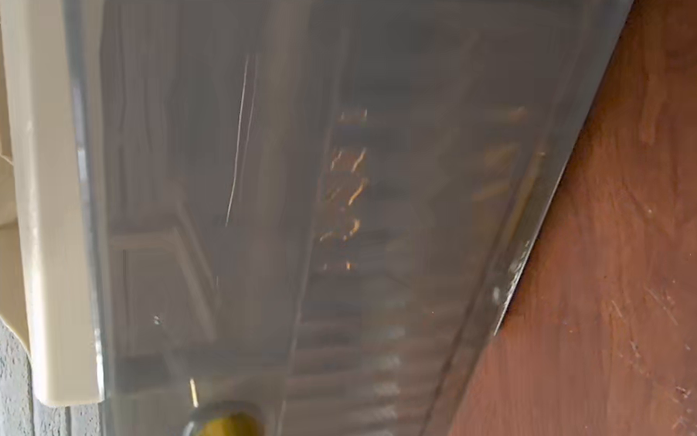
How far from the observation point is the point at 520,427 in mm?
316

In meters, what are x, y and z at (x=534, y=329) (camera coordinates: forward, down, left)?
(0.305, 0.056, -0.095)

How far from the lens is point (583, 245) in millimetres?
280

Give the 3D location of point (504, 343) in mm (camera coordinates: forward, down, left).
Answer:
(323, 68, -85)

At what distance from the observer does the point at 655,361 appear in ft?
0.831

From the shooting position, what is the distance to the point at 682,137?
242mm

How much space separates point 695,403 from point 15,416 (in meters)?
0.707

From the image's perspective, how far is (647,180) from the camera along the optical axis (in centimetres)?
25.4

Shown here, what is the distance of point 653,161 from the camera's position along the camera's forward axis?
0.251 m

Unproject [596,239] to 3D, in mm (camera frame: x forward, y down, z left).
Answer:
(274, 10, -112)

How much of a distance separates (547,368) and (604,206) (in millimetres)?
85

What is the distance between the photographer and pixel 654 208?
0.252 m

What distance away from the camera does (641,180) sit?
0.841 feet

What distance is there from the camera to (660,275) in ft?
0.823
